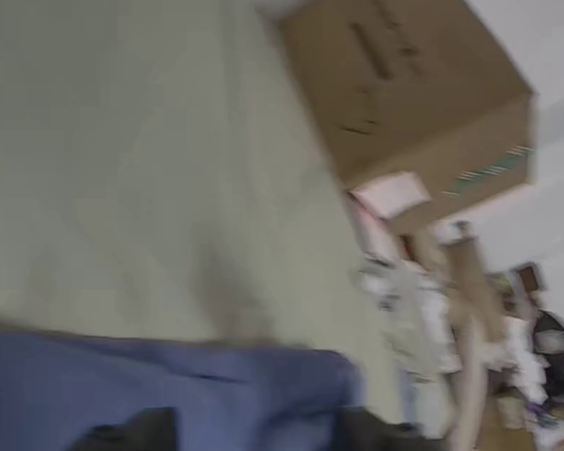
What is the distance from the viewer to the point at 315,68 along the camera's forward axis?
3.478ft

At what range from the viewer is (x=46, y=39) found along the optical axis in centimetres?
29.1

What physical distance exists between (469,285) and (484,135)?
1.249 m

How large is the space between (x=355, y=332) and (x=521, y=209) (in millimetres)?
2782

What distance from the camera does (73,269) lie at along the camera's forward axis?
23.6 cm

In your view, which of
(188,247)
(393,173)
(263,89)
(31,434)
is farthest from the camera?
(393,173)

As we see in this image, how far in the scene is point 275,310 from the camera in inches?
16.93

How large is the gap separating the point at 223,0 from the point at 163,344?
2.545 ft

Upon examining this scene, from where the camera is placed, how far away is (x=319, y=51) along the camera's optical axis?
3.506 ft

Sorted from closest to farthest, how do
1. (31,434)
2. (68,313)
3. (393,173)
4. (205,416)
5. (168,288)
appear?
(31,434) < (68,313) < (205,416) < (168,288) < (393,173)

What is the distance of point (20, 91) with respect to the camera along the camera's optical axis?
0.249m

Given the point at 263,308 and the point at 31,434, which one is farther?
the point at 263,308

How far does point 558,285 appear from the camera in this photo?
8.794 feet

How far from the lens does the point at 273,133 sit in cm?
66.7

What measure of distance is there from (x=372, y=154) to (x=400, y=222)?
304mm

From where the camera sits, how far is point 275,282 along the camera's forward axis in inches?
17.92

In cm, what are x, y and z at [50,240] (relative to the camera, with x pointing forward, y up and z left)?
(22.9, -0.8, 14.6)

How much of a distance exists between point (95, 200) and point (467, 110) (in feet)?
2.618

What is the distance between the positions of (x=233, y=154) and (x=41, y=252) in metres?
0.315

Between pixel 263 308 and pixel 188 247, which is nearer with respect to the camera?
pixel 188 247

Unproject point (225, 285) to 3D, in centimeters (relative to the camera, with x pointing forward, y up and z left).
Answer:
(37.2, -5.6, 5.3)

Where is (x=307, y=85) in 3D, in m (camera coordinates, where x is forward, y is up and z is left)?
(1.059, 0.380, -0.071)

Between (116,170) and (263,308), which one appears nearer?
(116,170)
